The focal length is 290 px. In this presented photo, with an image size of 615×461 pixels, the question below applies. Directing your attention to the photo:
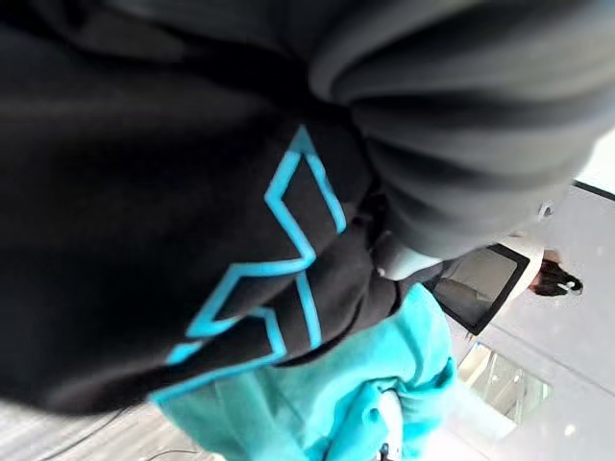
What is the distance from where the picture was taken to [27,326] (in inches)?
2.13

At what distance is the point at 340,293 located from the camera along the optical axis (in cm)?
8.9

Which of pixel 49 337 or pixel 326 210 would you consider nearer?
pixel 49 337

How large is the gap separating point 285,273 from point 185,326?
2.6cm

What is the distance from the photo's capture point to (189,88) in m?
0.066

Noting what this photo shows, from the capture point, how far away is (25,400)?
5.3 cm

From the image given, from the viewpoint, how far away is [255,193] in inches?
2.83

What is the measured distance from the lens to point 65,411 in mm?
57

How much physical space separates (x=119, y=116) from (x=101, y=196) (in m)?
0.017

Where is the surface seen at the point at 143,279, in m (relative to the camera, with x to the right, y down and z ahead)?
(-0.038, 0.009, 0.064)

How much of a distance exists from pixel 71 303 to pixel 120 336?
0.011 metres

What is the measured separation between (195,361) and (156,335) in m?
0.013

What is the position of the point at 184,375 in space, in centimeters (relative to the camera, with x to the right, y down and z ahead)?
(-3.1, 3.2, 7.0)

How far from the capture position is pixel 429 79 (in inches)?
2.02

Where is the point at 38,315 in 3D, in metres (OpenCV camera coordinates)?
(-0.053, 0.014, 0.055)

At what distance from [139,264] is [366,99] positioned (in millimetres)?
61

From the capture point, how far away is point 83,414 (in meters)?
0.060

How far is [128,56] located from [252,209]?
0.133ft

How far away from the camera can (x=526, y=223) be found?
75mm
